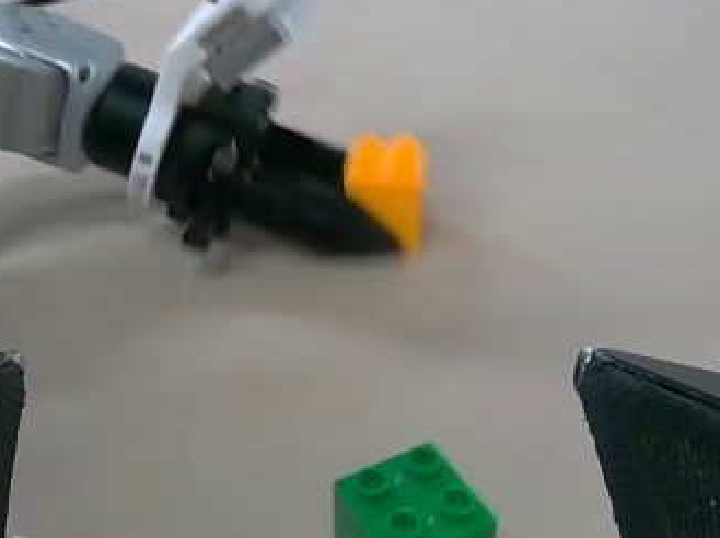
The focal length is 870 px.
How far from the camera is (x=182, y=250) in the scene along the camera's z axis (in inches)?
14.51

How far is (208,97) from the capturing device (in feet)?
1.118

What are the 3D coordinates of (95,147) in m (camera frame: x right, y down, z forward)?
(-0.110, -0.051, 0.353)

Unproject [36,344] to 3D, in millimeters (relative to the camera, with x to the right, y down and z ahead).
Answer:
(-123, 29, 318)

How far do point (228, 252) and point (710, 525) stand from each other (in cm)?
30.0

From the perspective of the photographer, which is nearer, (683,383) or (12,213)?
(683,383)

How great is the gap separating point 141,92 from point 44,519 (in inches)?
6.95

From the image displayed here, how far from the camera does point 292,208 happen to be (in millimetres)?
352

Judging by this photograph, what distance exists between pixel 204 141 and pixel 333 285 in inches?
3.02

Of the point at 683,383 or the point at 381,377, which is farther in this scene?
the point at 381,377

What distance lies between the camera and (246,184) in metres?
0.348

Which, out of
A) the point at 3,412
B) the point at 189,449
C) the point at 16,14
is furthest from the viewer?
the point at 16,14

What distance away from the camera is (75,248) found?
369mm

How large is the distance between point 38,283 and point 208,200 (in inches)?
3.18

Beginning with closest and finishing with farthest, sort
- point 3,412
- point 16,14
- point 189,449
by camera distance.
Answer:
point 3,412 < point 189,449 < point 16,14

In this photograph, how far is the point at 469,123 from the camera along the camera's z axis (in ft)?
1.514

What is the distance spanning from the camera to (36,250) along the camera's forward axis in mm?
367

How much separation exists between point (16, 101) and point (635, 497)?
0.997 ft

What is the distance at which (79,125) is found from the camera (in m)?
0.348

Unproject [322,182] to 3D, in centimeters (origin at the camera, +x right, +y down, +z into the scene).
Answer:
(-1.6, -3.6, 36.9)

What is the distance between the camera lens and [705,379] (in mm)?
89

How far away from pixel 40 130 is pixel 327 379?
0.520 feet
